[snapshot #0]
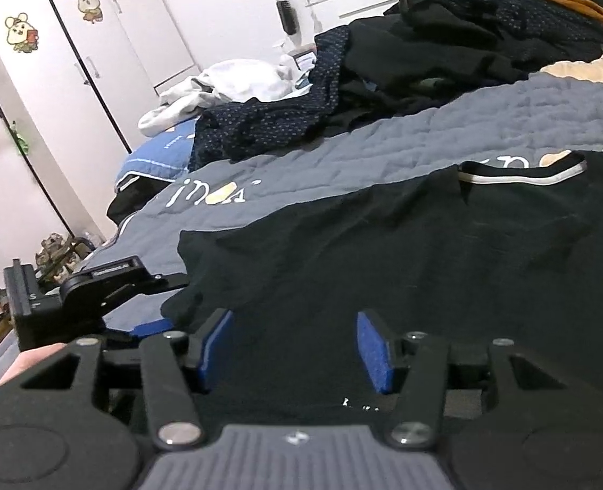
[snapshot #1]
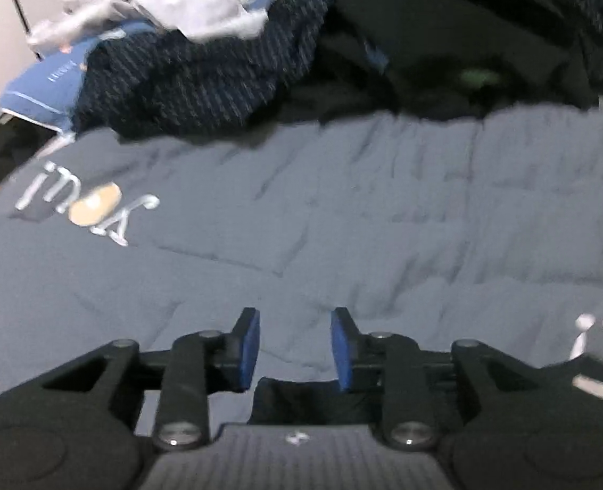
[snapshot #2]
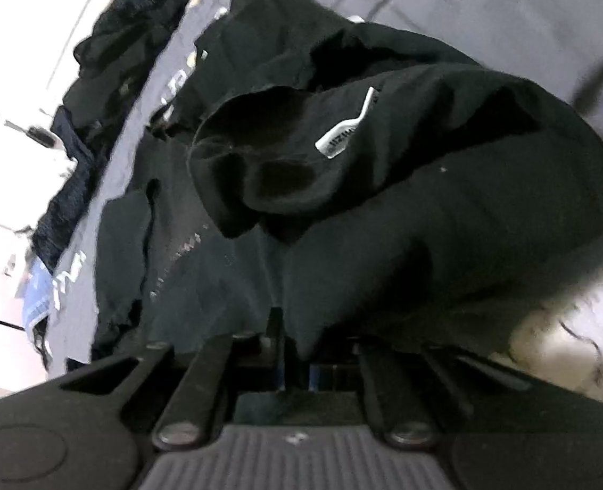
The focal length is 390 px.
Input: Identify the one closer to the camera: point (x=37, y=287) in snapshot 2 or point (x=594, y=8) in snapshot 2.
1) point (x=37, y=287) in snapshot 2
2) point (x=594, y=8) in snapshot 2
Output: 2)
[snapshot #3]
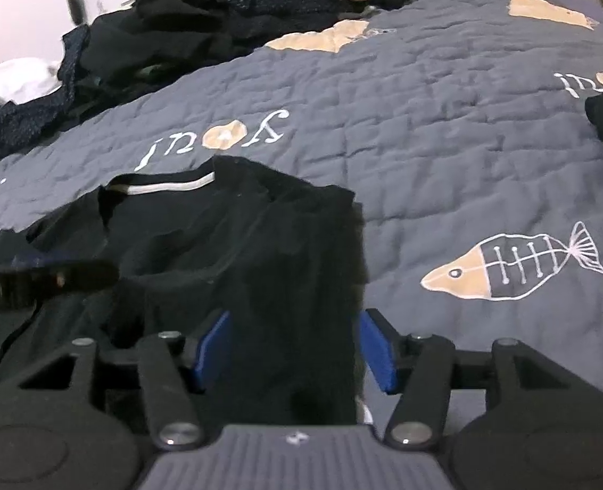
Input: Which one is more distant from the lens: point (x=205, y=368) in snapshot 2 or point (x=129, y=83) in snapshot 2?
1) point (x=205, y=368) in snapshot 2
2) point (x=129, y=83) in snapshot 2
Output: 2)
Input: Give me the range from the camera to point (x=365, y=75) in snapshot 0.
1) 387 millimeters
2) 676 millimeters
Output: 2)
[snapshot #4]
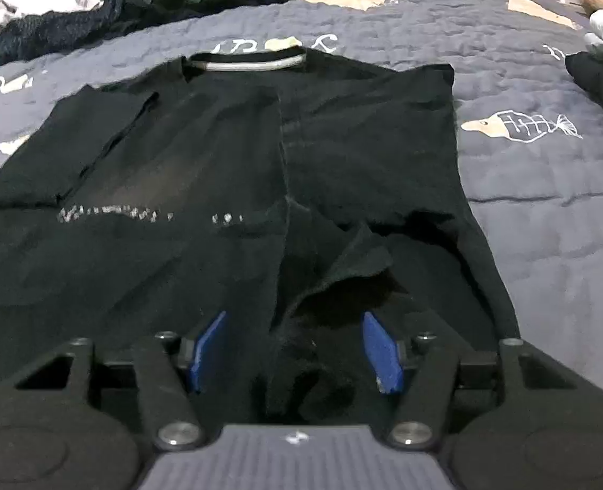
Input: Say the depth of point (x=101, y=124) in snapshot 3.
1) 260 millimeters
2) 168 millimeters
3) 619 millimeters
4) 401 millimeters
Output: 3)
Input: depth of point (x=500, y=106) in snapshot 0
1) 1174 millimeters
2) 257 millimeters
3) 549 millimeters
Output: 3)
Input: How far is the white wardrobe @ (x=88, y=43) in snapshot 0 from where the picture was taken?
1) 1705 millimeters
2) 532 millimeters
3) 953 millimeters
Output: 1)
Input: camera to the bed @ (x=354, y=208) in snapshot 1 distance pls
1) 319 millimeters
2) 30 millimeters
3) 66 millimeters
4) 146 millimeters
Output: 1)
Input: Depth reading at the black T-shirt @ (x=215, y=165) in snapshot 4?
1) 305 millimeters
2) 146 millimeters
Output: 1)
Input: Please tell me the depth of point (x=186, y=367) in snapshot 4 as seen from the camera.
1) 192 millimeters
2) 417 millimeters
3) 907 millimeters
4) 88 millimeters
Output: 4)
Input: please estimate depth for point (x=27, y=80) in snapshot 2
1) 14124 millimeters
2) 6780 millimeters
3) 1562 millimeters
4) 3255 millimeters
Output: 3)
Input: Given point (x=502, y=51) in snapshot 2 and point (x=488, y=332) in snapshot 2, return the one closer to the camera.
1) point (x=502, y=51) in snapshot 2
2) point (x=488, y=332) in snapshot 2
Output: 2)
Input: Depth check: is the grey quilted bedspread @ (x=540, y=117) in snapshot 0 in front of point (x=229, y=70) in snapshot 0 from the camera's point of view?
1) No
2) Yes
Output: 2)
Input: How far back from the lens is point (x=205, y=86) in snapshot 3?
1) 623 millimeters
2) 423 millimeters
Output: 1)
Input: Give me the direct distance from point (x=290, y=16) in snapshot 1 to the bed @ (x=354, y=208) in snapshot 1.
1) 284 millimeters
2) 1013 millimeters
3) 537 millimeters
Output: 1)
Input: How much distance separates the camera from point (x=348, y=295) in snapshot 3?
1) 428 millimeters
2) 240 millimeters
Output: 2)
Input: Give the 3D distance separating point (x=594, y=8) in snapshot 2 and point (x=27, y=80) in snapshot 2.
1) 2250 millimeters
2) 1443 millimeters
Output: 1)
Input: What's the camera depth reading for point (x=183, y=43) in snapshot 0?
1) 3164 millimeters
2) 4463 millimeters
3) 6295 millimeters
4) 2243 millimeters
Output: 4)
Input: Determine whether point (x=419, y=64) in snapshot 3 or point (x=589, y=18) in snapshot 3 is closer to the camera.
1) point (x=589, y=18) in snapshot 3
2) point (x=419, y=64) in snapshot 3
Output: 2)
